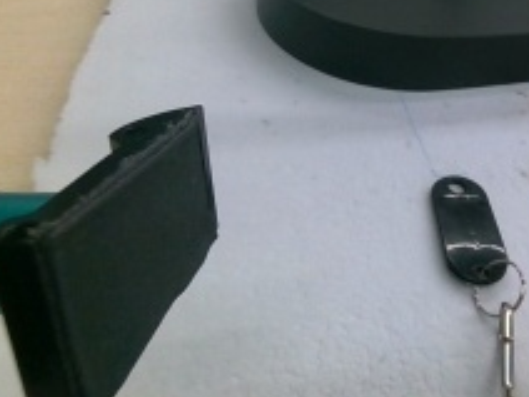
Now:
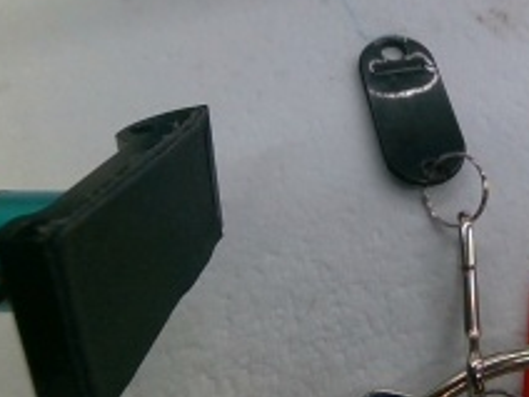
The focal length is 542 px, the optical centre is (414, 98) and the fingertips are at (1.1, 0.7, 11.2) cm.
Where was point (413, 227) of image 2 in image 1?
[463, 314]
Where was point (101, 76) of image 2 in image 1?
[245, 173]
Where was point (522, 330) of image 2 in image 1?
out of view
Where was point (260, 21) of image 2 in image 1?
[360, 153]
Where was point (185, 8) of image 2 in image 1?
[308, 137]
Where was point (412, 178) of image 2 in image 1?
[467, 276]
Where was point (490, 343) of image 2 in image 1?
out of view
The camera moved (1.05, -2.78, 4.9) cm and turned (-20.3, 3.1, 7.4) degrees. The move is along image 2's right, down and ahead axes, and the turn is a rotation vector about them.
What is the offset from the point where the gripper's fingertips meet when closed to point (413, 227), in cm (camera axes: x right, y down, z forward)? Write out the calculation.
Same point in image 1: (463, 314)
Lens distortion: small
With the camera's turn undone = (463, 314) rotated by (20.3, -3.1, -7.4) degrees = (444, 106)
Shift in y = 106 - 227 = -121 px
Pixels from centre = 106 - 98 = 8 px
Depth = (focal length * move down - pixels from centre * move ahead) / shift = (542 * (-2.78) - 8 * 4.9) / (-121) = (-1506.76 - 39.2) / (-121) = -1545.96 / (-121) = 12.8 cm
Right of the camera = (x - centre x) * depth / focal length = (413 - 414) * 12.8 / 542 = 0.0 cm
Down from the camera = (y - centre y) * depth / focal length = (227 - 98) * 12.8 / 542 = 3.0 cm
Offset = (right, down, depth) - fingertips = (0.0, 3.0, 12.8) - (1.1, 0.7, 11.2) = (-1.1, 2.3, 1.6) cm
Between the fingers? no
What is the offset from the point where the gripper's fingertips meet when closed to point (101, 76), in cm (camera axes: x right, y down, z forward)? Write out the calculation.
Same point in image 1: (245, 173)
Lens distortion: small
With the camera's turn undone = (245, 173) rotated by (20.3, -3.1, -7.4) degrees = (209, 3)
Shift in x = 209 - 101 = 108 px
Pixels from centre = 209 - 414 = -205 px
Depth = (focal length * move right - pixels from centre * move ahead) / shift = (542 * 1.05 - (-205) * 4.9) / 108 = (569.1 - (-1004.5)) / 108 = 1573.6 / 108 = 14.6 cm
Right of the camera = (x - centre x) * depth / focal length = (101 - 414) * 14.6 / 542 = -8.4 cm
Down from the camera = (y - centre y) * depth / focal length = (76 - 98) * 14.6 / 542 = -0.6 cm
Offset = (right, down, depth) - fingertips = (-8.4, -0.6, 14.6) - (1.1, 0.7, 11.2) = (-9.5, -1.3, 3.4) cm
Between the fingers? no
